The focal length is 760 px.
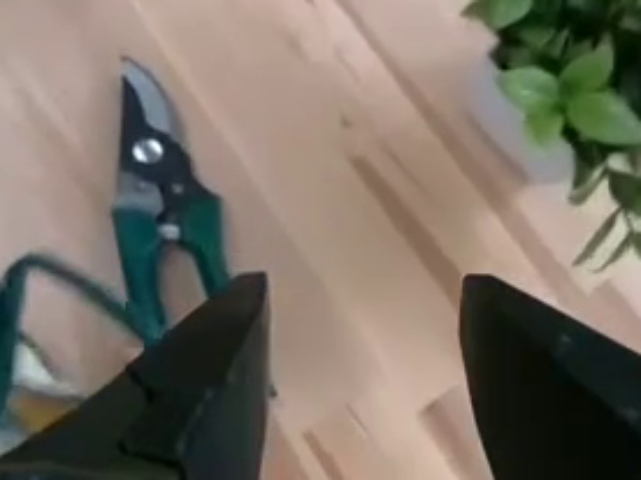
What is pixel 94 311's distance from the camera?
1.107 feet

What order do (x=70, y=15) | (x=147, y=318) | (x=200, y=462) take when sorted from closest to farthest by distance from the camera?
(x=200, y=462) < (x=147, y=318) < (x=70, y=15)

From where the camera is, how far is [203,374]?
75 millimetres

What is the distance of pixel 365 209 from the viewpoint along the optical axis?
0.36 m

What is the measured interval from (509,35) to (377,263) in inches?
4.93

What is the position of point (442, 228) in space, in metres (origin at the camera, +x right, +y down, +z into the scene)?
(0.058, -0.006, 0.362)

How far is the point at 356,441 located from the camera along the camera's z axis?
1.118 ft

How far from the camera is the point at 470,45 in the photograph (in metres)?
0.38

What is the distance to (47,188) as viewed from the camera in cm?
34.5

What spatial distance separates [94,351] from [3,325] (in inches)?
6.10

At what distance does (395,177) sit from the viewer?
36.4 cm

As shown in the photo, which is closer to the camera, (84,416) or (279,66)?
(84,416)

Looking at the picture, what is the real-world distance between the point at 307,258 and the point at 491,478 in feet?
0.42

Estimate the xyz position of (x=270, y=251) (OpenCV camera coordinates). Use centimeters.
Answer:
(-2.3, 0.5, 35.2)

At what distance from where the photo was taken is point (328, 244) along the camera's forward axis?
13.97 inches

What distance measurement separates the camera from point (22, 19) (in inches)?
14.10

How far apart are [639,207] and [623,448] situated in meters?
0.24

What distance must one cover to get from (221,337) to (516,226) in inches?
11.89

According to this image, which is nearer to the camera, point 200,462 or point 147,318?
point 200,462

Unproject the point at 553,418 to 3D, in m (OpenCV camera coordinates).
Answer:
(0.024, 0.018, 0.078)

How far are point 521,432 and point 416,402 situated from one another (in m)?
0.27

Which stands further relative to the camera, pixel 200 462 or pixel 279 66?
pixel 279 66

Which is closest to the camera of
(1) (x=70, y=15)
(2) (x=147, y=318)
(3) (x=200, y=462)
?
(3) (x=200, y=462)
